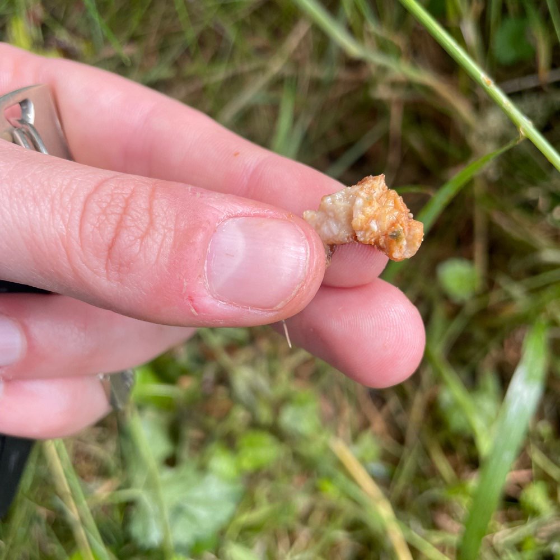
- Along whichever side is longest, how long is the breaded food chunk at (368, 219)? Reply in plain English.
- Probably 1.7 centimeters.
